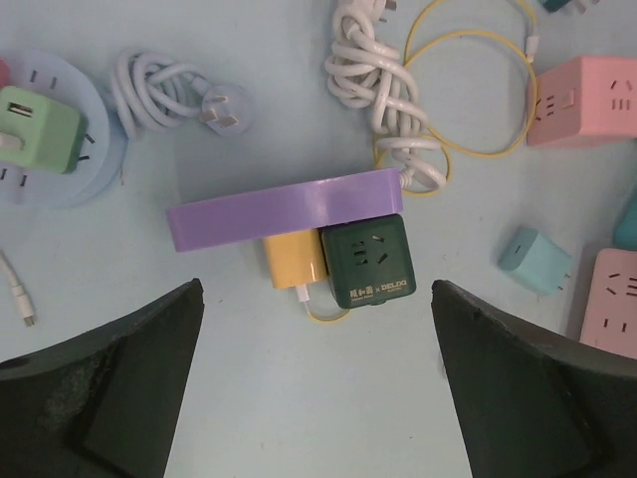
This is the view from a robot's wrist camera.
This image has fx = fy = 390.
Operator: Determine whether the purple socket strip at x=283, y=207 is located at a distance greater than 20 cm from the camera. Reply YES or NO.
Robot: YES
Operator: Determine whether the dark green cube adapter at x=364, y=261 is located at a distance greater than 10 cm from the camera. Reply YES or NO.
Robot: YES
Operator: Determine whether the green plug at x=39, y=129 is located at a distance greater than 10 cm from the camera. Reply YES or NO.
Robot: YES
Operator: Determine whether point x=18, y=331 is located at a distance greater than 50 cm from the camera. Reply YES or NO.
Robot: NO
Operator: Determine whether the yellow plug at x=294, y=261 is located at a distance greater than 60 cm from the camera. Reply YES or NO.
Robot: NO
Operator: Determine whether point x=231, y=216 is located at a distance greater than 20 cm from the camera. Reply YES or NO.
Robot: YES
